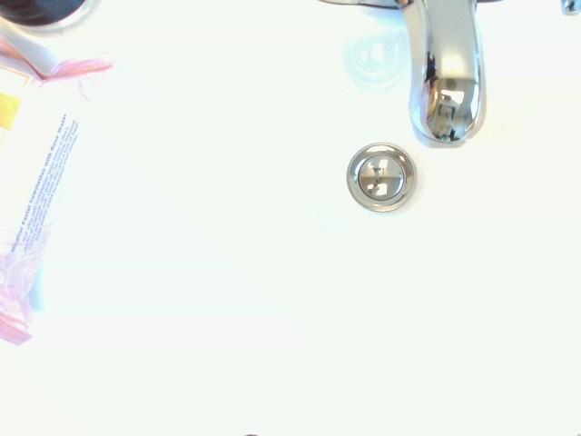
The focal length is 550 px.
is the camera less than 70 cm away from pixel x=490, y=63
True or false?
True.
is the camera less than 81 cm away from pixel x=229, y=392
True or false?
True.
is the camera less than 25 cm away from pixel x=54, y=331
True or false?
False.
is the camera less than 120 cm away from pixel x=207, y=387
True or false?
True.
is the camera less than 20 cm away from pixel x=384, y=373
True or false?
False.
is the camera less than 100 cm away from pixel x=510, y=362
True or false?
True.
